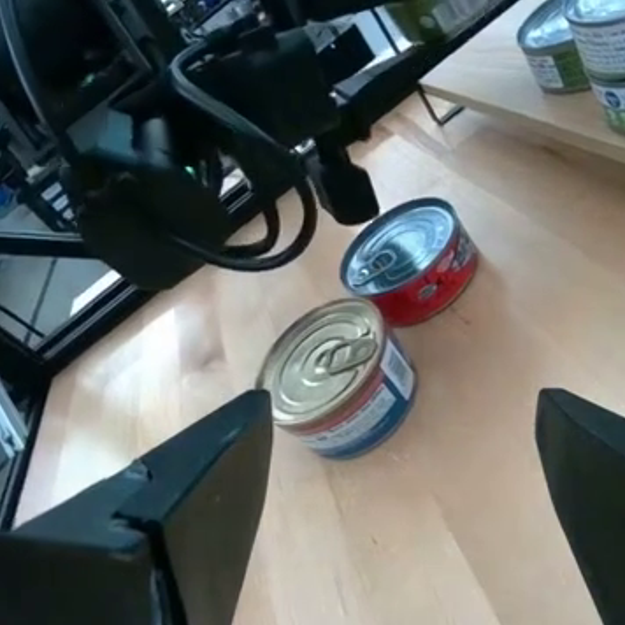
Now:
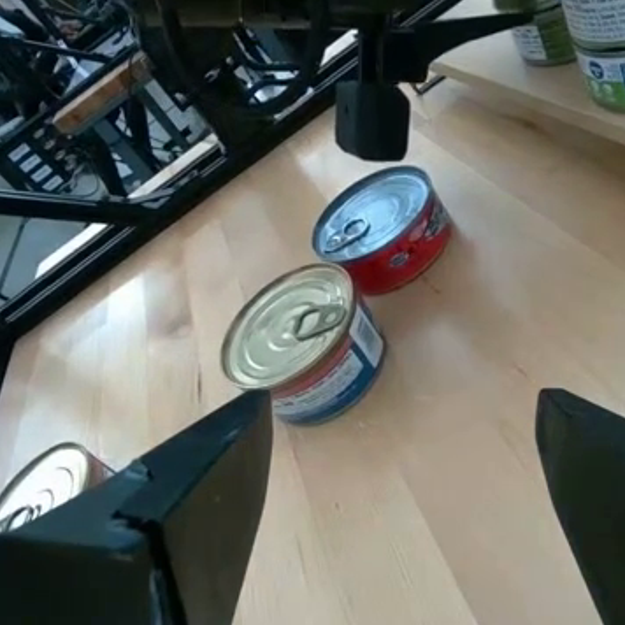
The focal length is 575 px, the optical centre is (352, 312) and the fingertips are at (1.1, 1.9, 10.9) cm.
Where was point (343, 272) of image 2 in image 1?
[371, 306]
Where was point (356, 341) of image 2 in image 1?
[387, 374]
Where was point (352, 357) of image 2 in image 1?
[384, 390]
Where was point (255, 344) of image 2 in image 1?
[288, 380]
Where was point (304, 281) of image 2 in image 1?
[334, 316]
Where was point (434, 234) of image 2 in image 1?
[461, 265]
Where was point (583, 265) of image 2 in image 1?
[612, 293]
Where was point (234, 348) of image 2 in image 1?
[268, 383]
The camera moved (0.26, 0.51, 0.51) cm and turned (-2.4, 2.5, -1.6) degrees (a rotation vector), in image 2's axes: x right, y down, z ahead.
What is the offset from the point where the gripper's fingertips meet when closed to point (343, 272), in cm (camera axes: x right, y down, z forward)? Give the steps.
In image 1: (371, 306)
Lens distortion: small
Without the rotation = (371, 306) rotated by (2.4, -2.5, 1.6) degrees = (346, 282)
Shift in y = 282 - 272 = 10 px
Pixels from centre = 282 - 312 = -30 px
Depth = (focal length * move down - pixels from centre * move ahead) / shift = (575 * 0.51 - (-30) * 0.51) / 10 = (293.25 - (-15.3)) / 10 = 308.55 / 10 = 30.9 cm
Right of the camera = (x - centre x) * depth / focal length = (343 - 352) * 30.9 / 575 = -0.5 cm
Down from the camera = (y - centre y) * depth / focal length = (272 - 312) * 30.9 / 575 = -2.1 cm
Offset = (right, down, depth) - fingertips = (-0.5, -2.1, 30.9) - (1.1, 1.9, 10.9) = (-1.6, -4.0, 20.0) cm
Between the fingers? no
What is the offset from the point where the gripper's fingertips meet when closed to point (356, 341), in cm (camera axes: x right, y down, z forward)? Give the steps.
In image 1: (387, 374)
Lens distortion: small
Without the rotation = (387, 374) rotated by (2.4, -2.5, 1.6) degrees = (360, 350)
Shift in y = 350 - 341 = 9 px, too small to triangulate
Depth ~ 29.5 cm
Right of the camera = (x - centre x) * depth / focal length = (356 - 352) * 29.5 / 575 = 0.2 cm
Down from the camera = (y - centre y) * depth / focal length = (341 - 312) * 29.5 / 575 = 1.5 cm
Offset = (right, down, depth) - fingertips = (0.2, 1.5, 29.5) - (1.1, 1.9, 10.9) = (-0.9, -0.4, 18.6) cm
Between the fingers? no
